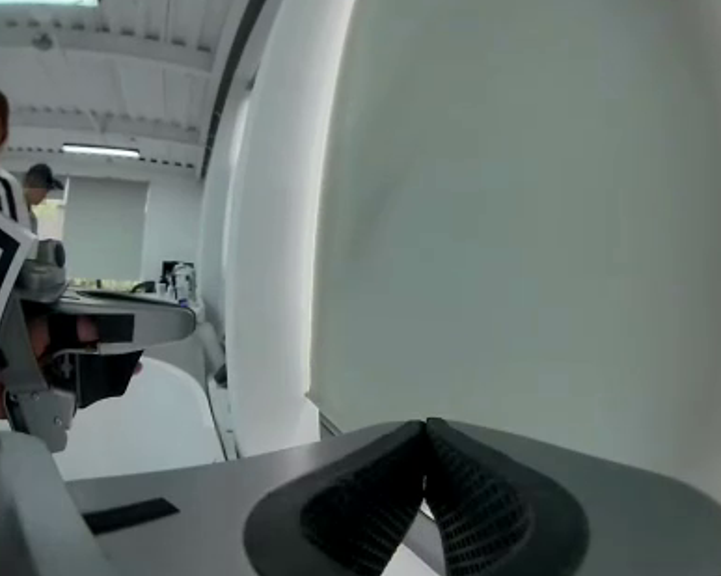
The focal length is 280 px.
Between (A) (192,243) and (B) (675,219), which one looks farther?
(A) (192,243)

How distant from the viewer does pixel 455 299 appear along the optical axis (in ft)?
1.06

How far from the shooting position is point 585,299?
0.637 feet

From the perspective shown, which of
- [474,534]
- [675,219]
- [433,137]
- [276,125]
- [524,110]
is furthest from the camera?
[276,125]

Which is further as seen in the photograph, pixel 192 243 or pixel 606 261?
pixel 192 243

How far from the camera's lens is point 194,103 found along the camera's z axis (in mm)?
2859

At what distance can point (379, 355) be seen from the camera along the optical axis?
45.7 centimetres

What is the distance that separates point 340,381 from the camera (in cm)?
57.3

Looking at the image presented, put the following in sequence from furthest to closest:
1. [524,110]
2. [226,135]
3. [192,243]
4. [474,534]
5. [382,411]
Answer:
[192,243]
[226,135]
[382,411]
[524,110]
[474,534]

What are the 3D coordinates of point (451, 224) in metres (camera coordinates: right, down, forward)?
(0.110, -0.079, 0.327)

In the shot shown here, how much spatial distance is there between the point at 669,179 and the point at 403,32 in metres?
0.52

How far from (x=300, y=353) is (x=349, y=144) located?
1.614ft

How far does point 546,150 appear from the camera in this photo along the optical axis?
21.9 centimetres

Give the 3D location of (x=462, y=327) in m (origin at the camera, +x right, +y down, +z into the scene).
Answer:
(0.118, 0.047, 0.312)

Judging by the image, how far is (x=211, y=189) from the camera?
7.534ft

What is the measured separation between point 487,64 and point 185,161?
5749 mm

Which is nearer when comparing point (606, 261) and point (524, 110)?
point (606, 261)

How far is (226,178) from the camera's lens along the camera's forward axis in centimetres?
221.6

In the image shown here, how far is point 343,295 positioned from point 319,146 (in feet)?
1.23

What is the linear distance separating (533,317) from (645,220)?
5.30 inches

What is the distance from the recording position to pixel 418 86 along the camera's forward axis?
38.2cm

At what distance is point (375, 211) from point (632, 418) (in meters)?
0.44

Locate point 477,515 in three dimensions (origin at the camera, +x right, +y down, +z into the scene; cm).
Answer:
(3.2, 7.0, 6.7)
